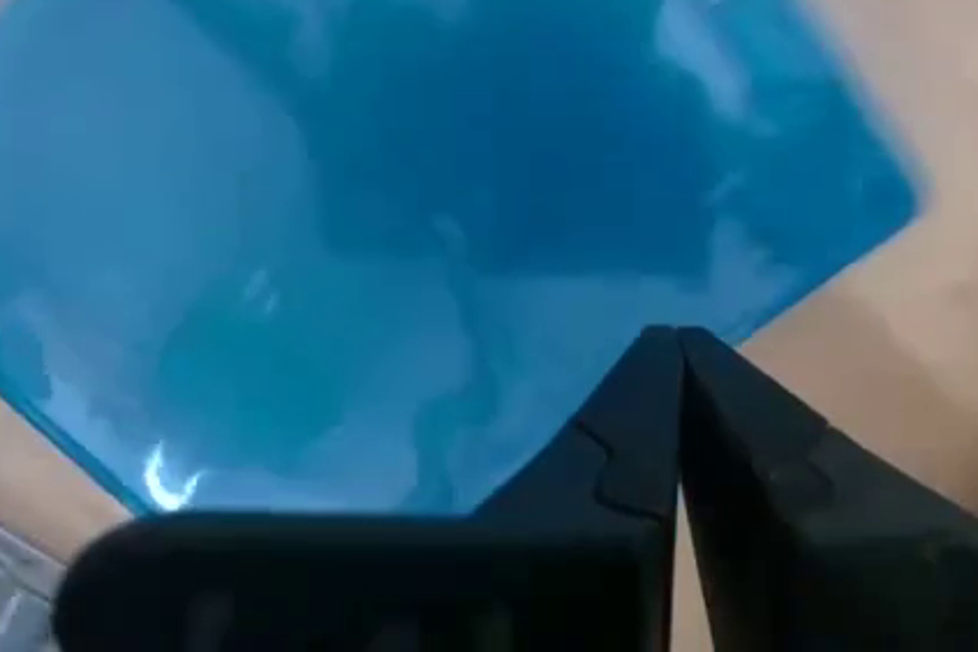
- gripper advance to level with the blue case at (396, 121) (m): 0.055
- left-right and up-down from the gripper's centerline to the blue case (m): left 0.053, up 0.023
